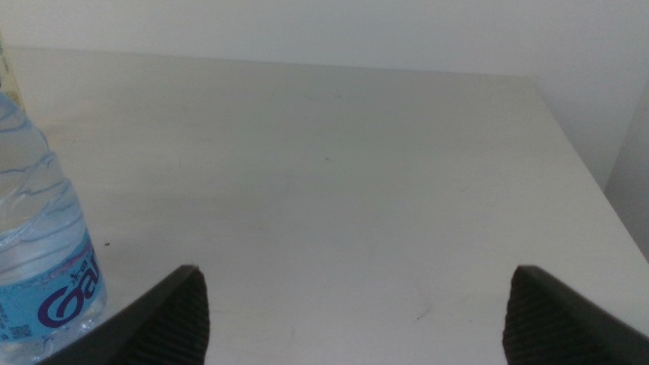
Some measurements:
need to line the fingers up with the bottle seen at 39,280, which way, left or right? left
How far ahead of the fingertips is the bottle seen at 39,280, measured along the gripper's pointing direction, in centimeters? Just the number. 10
